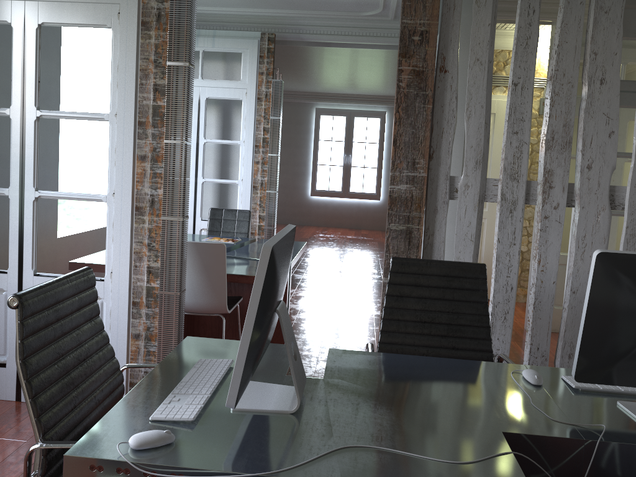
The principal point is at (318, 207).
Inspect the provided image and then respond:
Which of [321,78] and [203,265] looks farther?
[321,78]

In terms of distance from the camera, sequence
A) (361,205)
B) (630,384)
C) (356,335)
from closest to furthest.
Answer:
(630,384)
(356,335)
(361,205)

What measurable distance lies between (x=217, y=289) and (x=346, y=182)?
9187 mm

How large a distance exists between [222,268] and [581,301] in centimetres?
196

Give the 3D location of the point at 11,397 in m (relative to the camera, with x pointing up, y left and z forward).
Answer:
(-1.06, 1.71, 3.06)

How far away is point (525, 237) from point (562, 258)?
1.14m

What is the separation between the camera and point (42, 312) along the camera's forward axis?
1552 mm

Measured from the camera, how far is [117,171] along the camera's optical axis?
114 inches

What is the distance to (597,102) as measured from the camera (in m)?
2.62

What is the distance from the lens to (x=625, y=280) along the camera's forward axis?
5.10 feet

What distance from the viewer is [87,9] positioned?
2865mm

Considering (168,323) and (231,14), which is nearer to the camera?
(168,323)

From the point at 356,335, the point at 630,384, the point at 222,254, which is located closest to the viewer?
the point at 630,384

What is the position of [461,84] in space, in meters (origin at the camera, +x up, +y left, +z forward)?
(0.66, -0.77, 2.93)

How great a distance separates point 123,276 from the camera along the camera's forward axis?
116 inches

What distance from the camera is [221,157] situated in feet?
20.9

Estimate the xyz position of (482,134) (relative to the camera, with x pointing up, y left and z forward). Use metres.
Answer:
(0.36, -0.80, 2.68)

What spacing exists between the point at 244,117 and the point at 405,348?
4110mm

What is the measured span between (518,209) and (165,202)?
181cm

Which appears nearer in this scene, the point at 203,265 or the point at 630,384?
the point at 630,384

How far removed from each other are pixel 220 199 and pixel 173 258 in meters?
3.58

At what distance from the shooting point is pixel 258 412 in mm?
1496

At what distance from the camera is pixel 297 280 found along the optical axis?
21.8ft
